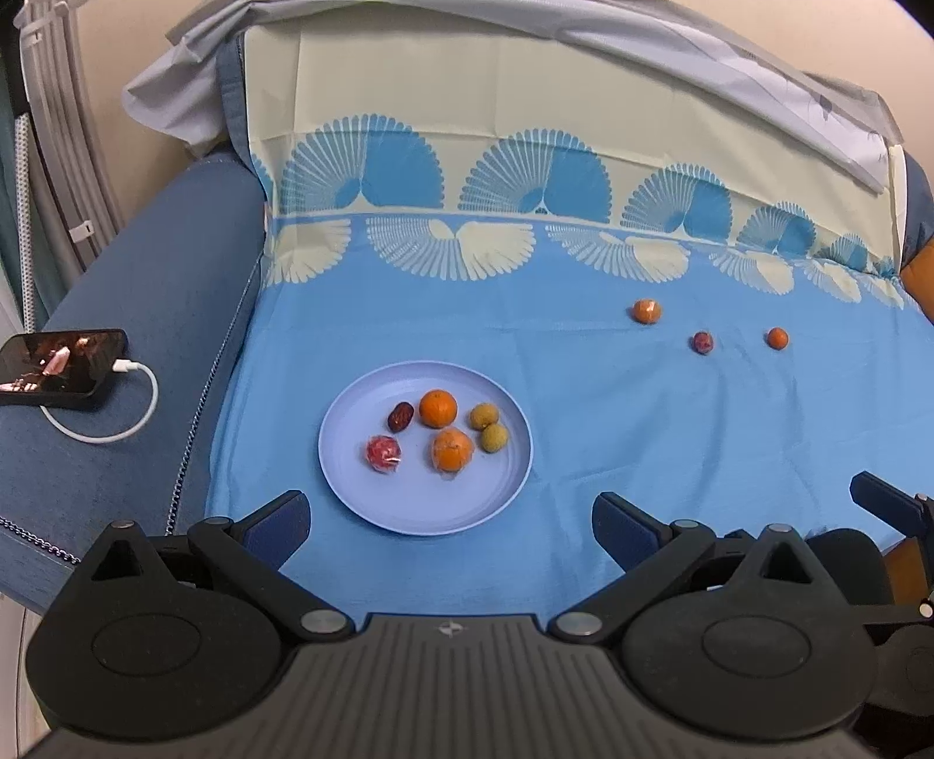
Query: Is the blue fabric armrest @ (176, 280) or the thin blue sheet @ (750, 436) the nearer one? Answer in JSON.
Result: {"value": "blue fabric armrest"}
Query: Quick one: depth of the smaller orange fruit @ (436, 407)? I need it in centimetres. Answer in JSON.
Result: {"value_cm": 42}
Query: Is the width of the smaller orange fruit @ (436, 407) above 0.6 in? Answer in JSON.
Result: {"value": true}
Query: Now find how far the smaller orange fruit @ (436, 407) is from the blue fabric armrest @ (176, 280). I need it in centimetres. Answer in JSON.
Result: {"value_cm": 31}
